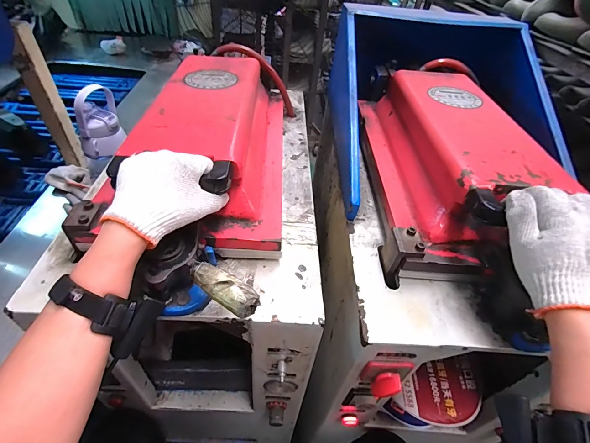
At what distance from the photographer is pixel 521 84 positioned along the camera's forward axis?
70.5cm

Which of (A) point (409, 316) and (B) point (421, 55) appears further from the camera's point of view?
(B) point (421, 55)

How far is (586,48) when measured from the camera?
24.31 inches

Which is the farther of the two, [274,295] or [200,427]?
[200,427]

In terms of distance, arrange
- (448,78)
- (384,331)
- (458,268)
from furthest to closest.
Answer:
(448,78) → (458,268) → (384,331)

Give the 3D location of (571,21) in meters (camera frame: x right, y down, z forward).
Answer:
(0.563, -0.406, 0.679)

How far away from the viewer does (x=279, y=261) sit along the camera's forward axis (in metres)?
0.46

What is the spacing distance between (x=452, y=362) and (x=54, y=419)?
0.69m

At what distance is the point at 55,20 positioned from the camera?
145.7 cm

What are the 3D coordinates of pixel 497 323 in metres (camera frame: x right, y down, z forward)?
(0.254, 0.129, 0.409)

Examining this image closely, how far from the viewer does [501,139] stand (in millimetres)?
505

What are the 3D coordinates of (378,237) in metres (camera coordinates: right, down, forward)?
(0.133, 0.026, 0.514)

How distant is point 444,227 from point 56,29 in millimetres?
1890

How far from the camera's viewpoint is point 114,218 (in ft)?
1.00

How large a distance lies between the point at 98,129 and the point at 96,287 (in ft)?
1.78

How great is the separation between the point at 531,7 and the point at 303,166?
0.64 meters

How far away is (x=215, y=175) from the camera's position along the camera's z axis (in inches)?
15.27

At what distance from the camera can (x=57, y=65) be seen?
1.25 meters

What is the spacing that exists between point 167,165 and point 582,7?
82.4cm

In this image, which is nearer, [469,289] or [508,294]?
[508,294]

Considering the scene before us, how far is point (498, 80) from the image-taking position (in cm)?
76.4

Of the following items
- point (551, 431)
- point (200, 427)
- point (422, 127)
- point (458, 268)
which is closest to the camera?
point (551, 431)

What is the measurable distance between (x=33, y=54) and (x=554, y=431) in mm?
980
